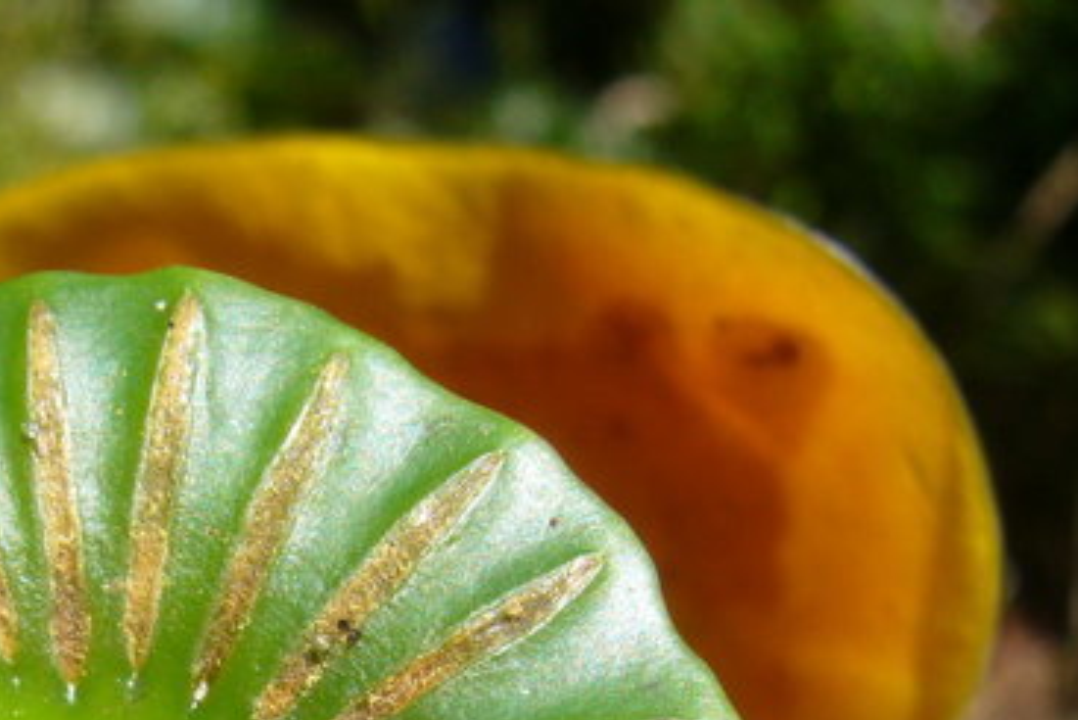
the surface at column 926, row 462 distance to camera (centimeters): 9
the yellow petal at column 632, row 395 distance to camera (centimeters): 9
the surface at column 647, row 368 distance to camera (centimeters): 9
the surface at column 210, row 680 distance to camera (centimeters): 7
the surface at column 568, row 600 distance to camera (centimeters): 7
